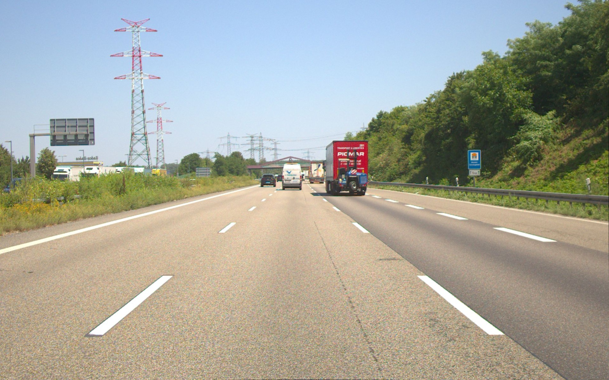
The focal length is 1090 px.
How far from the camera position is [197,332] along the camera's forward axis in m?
10.4

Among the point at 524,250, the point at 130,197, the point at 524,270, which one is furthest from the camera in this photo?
the point at 130,197

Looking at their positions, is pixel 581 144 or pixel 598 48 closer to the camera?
pixel 581 144

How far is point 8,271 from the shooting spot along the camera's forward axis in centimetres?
1673

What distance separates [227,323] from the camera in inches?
433

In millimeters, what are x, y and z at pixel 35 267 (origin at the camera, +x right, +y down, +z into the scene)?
(-4302, 1301, 17518)

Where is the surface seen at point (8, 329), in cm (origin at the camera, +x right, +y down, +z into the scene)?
(-287, 139, 1059)

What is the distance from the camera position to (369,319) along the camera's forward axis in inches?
453

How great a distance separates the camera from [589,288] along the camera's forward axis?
14.3m

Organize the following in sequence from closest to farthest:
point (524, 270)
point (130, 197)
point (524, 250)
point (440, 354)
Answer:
point (440, 354) → point (524, 270) → point (524, 250) → point (130, 197)

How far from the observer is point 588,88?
79301 millimetres

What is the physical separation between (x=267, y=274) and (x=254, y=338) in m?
6.32

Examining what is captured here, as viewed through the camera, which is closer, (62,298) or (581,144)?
(62,298)

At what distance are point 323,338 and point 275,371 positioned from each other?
1.76 m

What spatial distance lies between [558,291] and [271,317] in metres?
4.33

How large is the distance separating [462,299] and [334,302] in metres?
1.63

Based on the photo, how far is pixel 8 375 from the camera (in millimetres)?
8221

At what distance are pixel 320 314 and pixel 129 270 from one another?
5.91 m

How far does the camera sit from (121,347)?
9607mm

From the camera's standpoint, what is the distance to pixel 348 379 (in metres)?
8.08

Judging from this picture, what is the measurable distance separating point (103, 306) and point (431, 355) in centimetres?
476

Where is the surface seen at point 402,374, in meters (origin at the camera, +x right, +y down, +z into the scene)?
(0.76, 1.43, 8.28)
